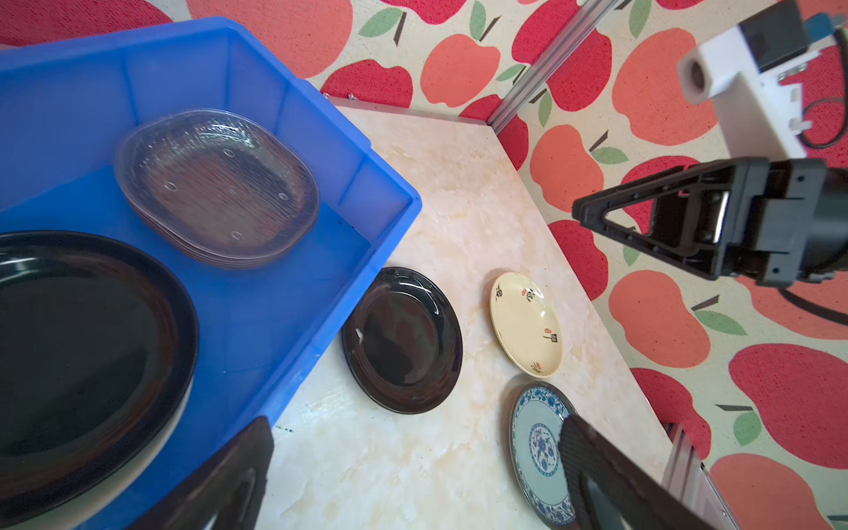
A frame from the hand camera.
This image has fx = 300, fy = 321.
(1) Where does the plastic bin at (84, 89) sit relative to the end effector, in its frame, along all three axes? Answer in centimetres.
Solution: 22.3 centimeters to the left / 9.4 centimeters up / 16.8 centimeters forward
(2) would 9 centimeters of forward travel leave the gripper short of the black plate at (402, 337)
Solution: yes
(3) Ignoring left-right and up-down, how far ahead of the fingers along the gripper's axis is the white plate at (525, 323)? Answer in centimetres.
Solution: 31.3 centimeters
(4) How far is the white plate at (525, 323) laterally from where the fingertips are? Answer in centimetres.
Solution: 17.5 centimeters to the right
(5) Estimate how far the black plate at (402, 337) sits to the left or right of the gripper tips. Answer in centimetres.
Solution: 1.5 centimeters to the left
